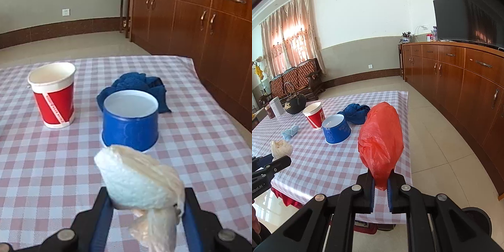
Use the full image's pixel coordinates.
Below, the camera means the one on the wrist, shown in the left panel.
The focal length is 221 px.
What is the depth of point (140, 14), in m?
1.862
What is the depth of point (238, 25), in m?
0.968
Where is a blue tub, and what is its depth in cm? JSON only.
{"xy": [131, 122], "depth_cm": 25.6}
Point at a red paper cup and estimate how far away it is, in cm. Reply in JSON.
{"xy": [55, 95], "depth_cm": 27.0}
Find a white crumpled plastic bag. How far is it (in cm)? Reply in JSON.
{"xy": [140, 180], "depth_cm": 10.0}
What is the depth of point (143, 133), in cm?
27.0
